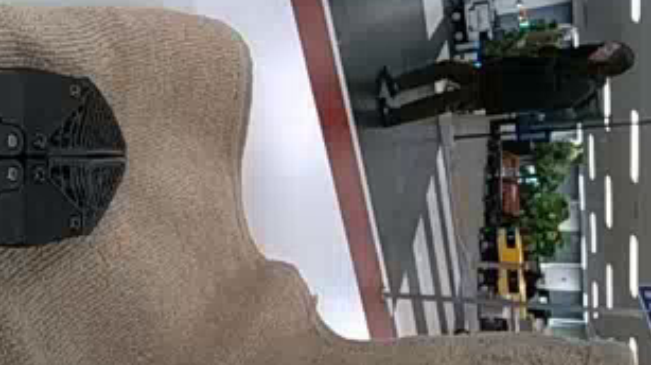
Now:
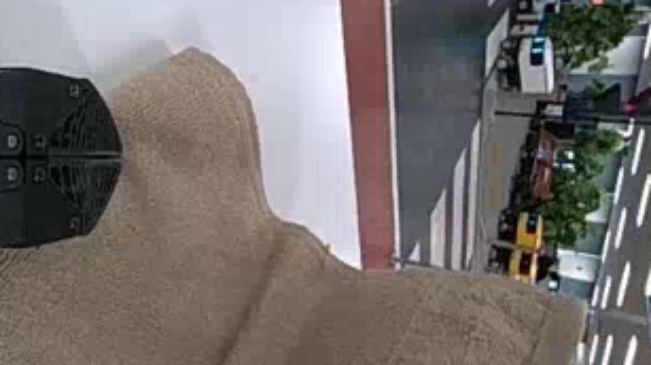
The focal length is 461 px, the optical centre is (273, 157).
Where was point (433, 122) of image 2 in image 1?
[398, 152]
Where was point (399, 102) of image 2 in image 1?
[362, 136]
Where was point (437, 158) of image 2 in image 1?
[407, 184]
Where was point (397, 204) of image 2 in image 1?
[378, 238]
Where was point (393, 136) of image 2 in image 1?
[362, 170]
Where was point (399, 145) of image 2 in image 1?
[369, 178]
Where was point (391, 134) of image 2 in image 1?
[359, 168]
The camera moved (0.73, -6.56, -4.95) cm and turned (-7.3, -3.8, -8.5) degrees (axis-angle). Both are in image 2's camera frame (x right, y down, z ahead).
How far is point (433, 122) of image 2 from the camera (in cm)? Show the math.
In image 1: (398, 152)
Lens distortion: small
Without the rotation = (398, 152) rotated by (7.3, 3.8, 8.5) degrees = (436, 114)
Disparity in y = 114 - 122 = -8 px, too small to triangulate
Estimated depth ≈ 407.6 cm
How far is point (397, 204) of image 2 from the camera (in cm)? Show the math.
In image 1: (378, 238)
Lens distortion: small
Without the rotation = (378, 238) rotated by (7.3, 3.8, 8.5) degrees = (400, 196)
Disparity in y = 196 - 204 = -8 px, too small to triangulate
Estimated depth ≈ 354.3 cm
